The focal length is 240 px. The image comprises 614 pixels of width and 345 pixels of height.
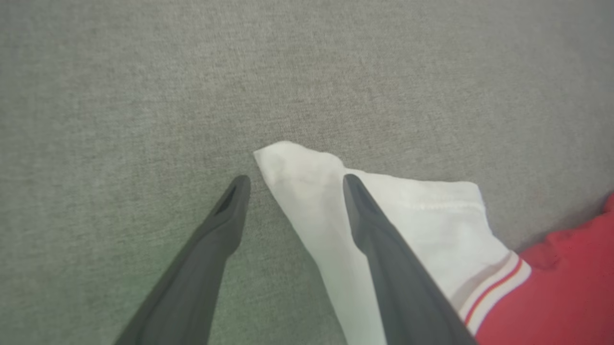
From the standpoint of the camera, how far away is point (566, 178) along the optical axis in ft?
0.598

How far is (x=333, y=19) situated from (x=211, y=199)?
140mm

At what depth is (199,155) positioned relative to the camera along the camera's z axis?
0.120 m

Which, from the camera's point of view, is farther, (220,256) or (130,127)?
(130,127)

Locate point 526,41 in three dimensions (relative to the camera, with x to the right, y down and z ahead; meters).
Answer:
(0.204, -0.112, 0.206)

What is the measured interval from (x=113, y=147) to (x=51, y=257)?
5.4cm

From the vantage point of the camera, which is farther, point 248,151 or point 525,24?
point 525,24

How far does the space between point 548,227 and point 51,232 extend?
0.304 meters

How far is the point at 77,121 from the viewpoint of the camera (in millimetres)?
111

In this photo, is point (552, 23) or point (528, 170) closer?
point (528, 170)

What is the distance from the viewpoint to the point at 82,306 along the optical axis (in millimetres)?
96

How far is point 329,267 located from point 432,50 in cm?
16.8

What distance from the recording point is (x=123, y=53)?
0.123 m

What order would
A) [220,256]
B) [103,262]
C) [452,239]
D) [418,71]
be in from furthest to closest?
[418,71], [452,239], [103,262], [220,256]

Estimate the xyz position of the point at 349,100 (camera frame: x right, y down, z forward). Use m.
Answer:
(0.027, -0.039, 0.146)

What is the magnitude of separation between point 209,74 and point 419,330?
0.466 ft

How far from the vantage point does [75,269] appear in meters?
0.098

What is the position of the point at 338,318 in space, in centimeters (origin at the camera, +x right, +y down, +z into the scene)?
(1.7, 8.0, 11.9)

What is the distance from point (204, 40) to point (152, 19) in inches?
1.25

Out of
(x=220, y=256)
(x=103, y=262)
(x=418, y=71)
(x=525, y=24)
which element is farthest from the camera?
(x=525, y=24)

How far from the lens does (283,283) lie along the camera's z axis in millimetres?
117

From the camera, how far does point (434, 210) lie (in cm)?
14.2

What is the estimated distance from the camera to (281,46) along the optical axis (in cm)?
14.5
